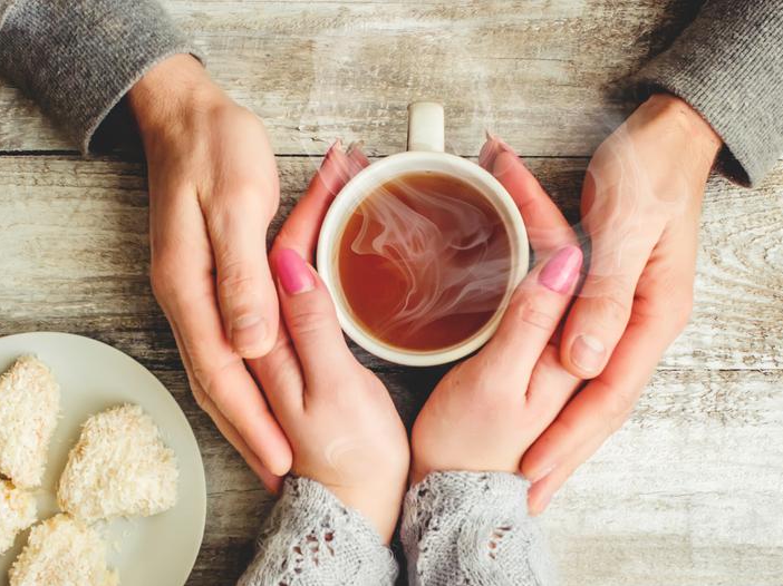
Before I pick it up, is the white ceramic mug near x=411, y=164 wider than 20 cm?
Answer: no
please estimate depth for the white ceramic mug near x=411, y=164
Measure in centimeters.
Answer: Looks like 43.1 cm.
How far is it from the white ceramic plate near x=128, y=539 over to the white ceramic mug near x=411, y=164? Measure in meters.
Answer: Straight line: 0.209 m.
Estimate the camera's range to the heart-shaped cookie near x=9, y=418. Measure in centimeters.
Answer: The depth is 44.6 cm.
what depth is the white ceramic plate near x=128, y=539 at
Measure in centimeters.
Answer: The white ceramic plate near x=128, y=539 sits about 46.1 cm away.
